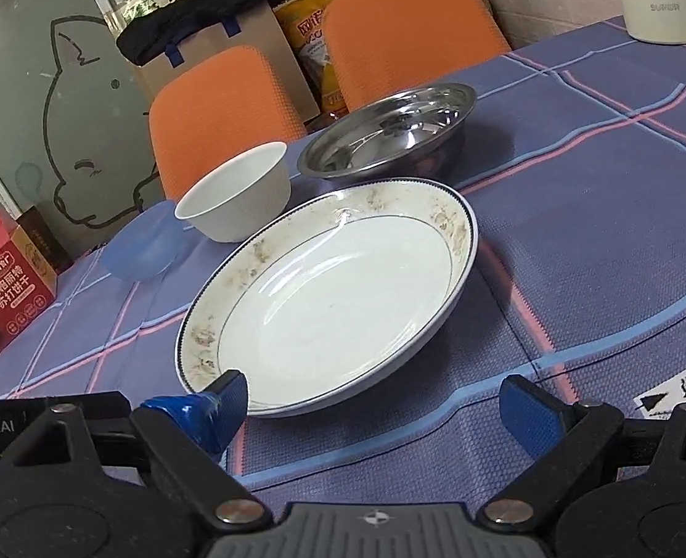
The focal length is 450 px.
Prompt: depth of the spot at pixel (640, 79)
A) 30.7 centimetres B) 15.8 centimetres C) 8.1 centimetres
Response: A

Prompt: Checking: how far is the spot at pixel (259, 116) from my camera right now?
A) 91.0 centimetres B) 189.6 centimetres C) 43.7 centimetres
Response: A

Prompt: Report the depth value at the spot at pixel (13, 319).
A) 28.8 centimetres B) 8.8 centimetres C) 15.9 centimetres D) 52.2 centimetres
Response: D

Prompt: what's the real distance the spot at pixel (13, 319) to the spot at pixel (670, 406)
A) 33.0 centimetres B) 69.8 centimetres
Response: B

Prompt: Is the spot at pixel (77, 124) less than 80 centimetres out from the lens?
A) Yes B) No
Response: B

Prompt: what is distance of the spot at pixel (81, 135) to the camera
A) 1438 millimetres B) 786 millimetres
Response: A

